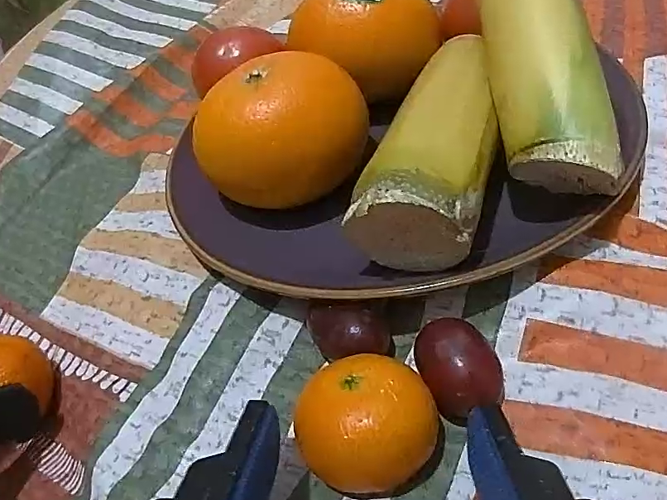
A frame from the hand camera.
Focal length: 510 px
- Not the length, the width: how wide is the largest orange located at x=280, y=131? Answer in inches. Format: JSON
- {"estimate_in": 2.3}
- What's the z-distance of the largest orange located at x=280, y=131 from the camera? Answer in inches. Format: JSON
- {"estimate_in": 6.1}
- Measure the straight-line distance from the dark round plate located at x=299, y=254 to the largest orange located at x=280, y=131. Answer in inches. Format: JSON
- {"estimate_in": 1.6}
